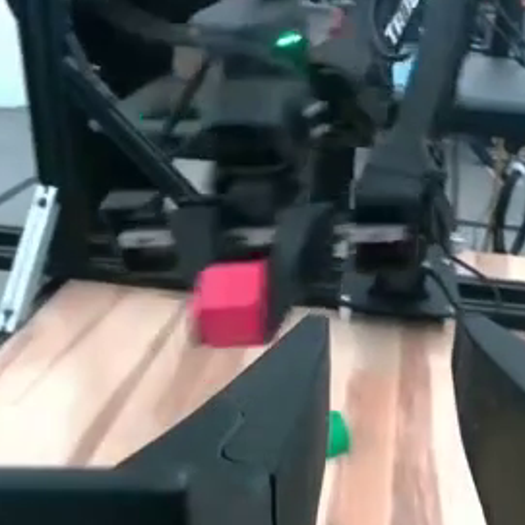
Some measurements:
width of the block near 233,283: 3.8cm.
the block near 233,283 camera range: 31.7cm.
